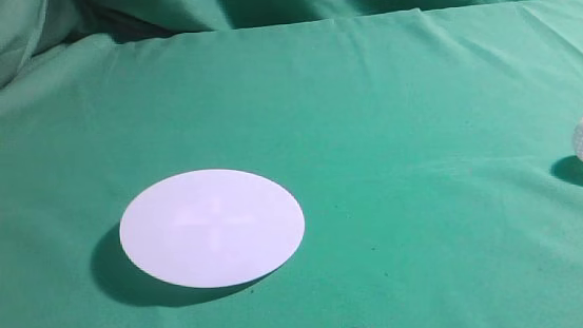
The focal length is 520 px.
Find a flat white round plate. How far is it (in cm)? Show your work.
Pixel: (212, 227)
Edges: (119, 228), (304, 228)
Apparent span = 304 − 119 = 185 px
True span ≈ 11.6 cm
Depth = focal length × true span / apparent span = 520 × 11.6 / 185 = 32.6 cm
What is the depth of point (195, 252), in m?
0.320
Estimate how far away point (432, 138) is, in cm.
42.5
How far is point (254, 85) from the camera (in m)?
0.524
